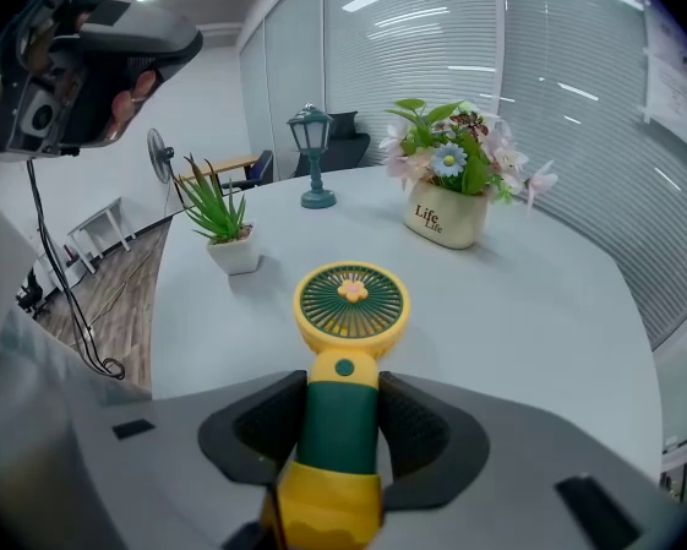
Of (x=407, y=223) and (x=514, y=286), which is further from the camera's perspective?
(x=407, y=223)

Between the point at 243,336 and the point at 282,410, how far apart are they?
89mm

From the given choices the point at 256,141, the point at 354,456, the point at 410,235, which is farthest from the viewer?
the point at 256,141

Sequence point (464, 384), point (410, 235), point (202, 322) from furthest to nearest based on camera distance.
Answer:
point (410, 235) → point (202, 322) → point (464, 384)

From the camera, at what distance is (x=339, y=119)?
2.969 feet

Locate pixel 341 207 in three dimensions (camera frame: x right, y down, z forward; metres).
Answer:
(-0.005, -0.134, 0.358)

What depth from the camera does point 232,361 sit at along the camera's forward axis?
0.406 feet

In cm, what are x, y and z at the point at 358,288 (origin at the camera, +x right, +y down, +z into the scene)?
(1.0, 0.9, 12.3)

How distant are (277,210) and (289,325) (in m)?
0.289

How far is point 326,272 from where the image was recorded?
138mm

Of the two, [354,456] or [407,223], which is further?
[407,223]

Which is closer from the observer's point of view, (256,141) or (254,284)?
(254,284)

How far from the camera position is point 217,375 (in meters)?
0.114

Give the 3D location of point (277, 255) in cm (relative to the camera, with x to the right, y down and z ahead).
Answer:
(-8.6, -2.6, 23.4)

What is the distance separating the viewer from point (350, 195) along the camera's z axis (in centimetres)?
42.0

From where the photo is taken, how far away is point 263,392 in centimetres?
7.1

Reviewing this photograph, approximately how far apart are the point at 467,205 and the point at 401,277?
133 mm

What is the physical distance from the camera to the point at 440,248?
246 mm

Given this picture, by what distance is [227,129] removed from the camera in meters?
2.202

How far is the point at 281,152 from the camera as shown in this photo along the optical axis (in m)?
1.869

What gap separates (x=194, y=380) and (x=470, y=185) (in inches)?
13.39

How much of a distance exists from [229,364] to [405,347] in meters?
0.140

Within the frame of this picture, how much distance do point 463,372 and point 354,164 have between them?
40.94 inches
